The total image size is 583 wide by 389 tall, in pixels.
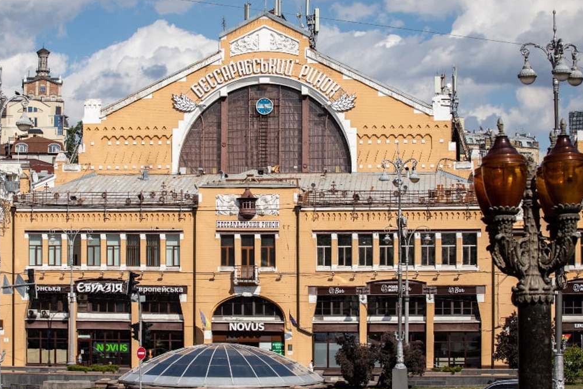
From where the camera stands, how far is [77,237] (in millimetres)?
73055

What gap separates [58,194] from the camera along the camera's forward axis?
74.0 metres

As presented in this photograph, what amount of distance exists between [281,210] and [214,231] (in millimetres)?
4426

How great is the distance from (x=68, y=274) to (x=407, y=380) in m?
27.3

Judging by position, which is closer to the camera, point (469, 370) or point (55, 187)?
point (469, 370)

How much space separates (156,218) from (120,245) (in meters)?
2.90

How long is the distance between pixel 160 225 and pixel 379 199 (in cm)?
1395

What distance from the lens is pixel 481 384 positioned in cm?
6091

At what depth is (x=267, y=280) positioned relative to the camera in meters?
71.5

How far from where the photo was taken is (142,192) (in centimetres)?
7321

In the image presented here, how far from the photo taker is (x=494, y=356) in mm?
69213

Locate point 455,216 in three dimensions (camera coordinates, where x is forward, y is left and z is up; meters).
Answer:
(70.05, -9.98, -1.32)

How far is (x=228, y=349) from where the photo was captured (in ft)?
191

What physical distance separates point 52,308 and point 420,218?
78.8 ft

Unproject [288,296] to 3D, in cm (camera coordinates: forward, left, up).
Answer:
(7131, 22, -634)

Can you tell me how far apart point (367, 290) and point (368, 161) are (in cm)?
1250

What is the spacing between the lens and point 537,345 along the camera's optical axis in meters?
15.1

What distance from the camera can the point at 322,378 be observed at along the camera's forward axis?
5996 cm

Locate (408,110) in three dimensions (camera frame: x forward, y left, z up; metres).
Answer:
(79.96, -8.12, 5.81)
